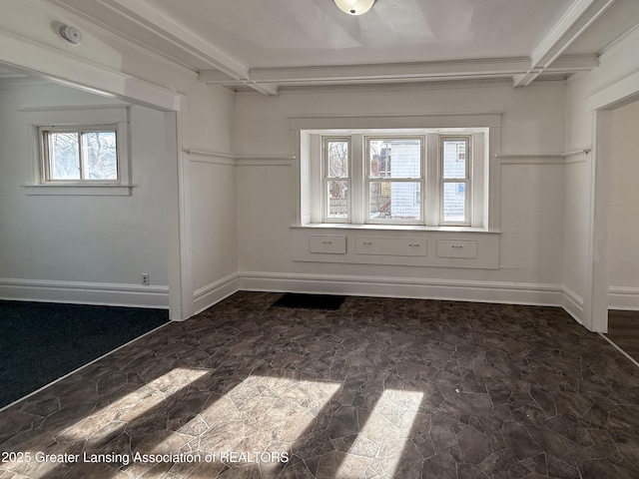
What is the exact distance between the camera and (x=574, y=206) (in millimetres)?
4508

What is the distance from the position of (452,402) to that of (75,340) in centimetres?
334

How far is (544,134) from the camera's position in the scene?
189 inches

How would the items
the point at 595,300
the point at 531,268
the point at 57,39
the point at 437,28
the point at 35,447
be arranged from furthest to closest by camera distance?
the point at 531,268
the point at 595,300
the point at 437,28
the point at 57,39
the point at 35,447

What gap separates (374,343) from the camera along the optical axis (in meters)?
3.78

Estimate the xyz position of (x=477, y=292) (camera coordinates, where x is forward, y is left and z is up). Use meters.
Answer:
(5.12, -1.94, -0.66)

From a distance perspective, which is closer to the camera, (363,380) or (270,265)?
(363,380)

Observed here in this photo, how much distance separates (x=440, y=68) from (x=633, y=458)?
11.8 ft

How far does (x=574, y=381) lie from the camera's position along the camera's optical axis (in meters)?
3.01

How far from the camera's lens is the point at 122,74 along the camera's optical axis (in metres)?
3.41

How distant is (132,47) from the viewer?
3.52 m

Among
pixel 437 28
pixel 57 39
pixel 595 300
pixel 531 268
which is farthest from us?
pixel 531 268

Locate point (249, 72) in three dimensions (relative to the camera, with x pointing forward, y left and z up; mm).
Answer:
(4539, 767, 1821)

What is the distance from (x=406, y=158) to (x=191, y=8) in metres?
3.43

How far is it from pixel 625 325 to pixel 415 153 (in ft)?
10.0

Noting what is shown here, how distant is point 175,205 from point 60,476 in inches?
108

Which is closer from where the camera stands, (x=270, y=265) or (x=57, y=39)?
(x=57, y=39)

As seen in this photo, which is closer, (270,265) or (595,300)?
(595,300)

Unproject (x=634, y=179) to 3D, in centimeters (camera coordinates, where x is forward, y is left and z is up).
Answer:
(464, -351, 67)

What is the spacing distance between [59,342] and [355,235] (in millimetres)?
3424

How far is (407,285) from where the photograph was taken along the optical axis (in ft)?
17.5

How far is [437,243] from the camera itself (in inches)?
204

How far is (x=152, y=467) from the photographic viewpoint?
2100 mm
